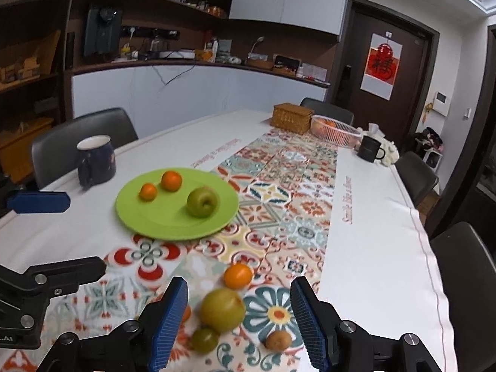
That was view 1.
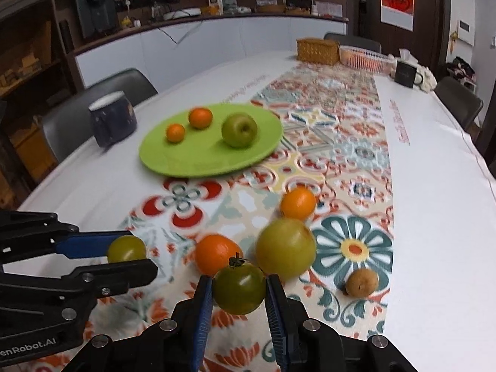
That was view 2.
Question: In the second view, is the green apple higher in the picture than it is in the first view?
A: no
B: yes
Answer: B

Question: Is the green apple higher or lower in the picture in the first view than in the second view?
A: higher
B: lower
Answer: B

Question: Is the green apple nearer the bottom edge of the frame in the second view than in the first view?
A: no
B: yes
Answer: A

